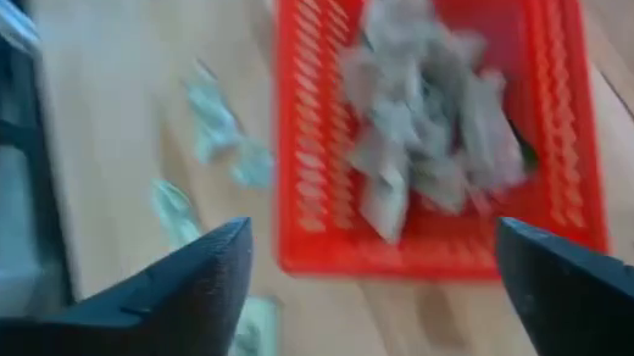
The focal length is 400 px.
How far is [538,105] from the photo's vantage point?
163 mm

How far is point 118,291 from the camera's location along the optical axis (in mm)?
68

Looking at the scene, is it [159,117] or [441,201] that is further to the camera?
[159,117]

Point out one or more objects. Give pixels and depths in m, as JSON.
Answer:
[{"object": "basket", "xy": [299, 127], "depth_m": 0.176}]

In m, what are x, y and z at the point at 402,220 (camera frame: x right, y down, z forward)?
(0.042, 0.020, 0.193)

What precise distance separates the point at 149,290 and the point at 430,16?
0.581 ft

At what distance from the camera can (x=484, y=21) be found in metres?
0.18

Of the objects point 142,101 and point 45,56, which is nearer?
point 142,101

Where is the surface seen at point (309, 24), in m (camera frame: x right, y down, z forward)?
(-0.004, -0.073, 0.186)

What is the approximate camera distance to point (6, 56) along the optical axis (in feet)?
1.26

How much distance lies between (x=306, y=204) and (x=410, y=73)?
0.07 metres

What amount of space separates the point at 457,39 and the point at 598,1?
6.2cm

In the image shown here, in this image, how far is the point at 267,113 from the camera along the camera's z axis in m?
0.24

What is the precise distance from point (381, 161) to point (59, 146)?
29.8 centimetres

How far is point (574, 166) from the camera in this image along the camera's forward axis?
13.3 cm

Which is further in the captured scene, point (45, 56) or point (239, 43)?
point (45, 56)

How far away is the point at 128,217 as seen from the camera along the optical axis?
29.4 cm

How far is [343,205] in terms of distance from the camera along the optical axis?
190 millimetres
